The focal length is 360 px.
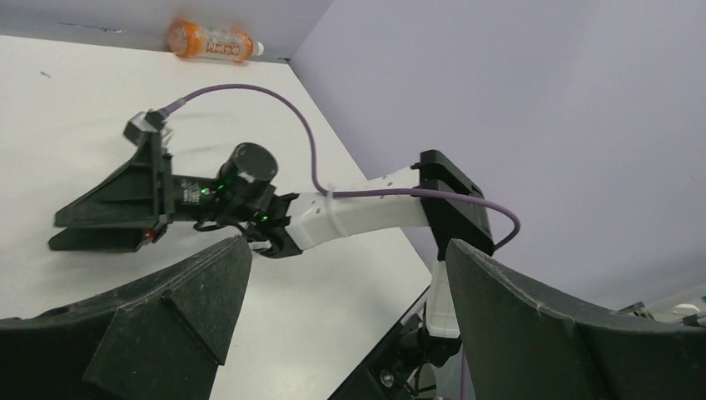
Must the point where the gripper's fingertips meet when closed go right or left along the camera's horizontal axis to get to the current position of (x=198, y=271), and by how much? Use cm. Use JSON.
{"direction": "left", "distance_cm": 4.1}

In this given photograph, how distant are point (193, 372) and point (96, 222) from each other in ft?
1.012

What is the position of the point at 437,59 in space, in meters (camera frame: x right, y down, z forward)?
(0.187, -0.338, 0.843)

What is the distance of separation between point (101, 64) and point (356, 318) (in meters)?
0.620

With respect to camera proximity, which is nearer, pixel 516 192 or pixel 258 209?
pixel 258 209

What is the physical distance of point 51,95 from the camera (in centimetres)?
51.2

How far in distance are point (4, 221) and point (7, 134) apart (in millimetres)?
124

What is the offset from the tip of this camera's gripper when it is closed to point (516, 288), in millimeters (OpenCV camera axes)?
(44, 4, -60)

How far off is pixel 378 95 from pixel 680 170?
0.654m

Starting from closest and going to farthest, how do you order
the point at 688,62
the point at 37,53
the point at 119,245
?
the point at 119,245, the point at 37,53, the point at 688,62

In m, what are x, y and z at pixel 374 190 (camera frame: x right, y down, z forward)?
(0.019, -0.016, 0.426)

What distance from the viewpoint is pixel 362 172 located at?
1012 millimetres

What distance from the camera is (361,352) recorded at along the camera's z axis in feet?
2.099

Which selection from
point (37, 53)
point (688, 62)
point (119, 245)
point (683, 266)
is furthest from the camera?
point (683, 266)

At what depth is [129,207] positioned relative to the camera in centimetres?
35.6

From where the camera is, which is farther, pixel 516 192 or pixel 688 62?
pixel 516 192

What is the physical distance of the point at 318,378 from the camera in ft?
1.825

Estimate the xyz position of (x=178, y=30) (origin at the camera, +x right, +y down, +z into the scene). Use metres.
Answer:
(-0.348, -0.337, 0.695)

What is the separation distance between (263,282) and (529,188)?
0.611m

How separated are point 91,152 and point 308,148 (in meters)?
0.432

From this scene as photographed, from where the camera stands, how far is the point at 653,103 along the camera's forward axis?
67.3cm

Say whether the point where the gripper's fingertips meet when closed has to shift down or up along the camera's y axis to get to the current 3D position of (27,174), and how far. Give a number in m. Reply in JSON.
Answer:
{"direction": "up", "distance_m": 0.053}

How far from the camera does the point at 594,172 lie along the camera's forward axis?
74.6 centimetres

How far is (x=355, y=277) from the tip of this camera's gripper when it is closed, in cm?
59.0

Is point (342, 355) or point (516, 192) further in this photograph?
point (516, 192)

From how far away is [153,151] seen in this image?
1.220 ft

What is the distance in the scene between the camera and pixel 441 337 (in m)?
0.617
